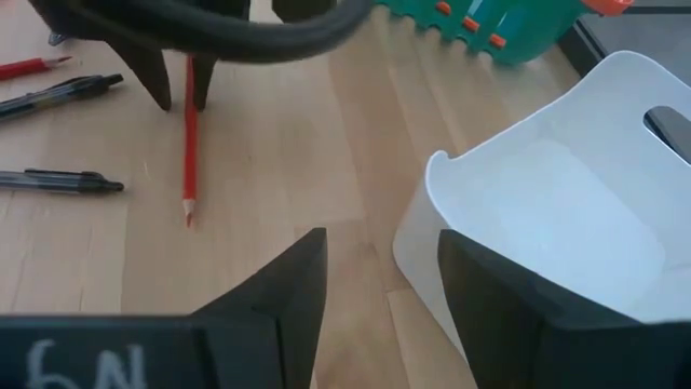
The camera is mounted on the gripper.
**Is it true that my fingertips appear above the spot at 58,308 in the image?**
Yes.

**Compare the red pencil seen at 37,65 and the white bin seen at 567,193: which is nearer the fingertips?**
Closer one's the white bin.

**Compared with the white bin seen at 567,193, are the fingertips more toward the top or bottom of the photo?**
The fingertips are closer to the bottom edge than the white bin seen at 567,193.

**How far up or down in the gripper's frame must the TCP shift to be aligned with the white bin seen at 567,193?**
It's 3.5 cm down in the gripper's frame.

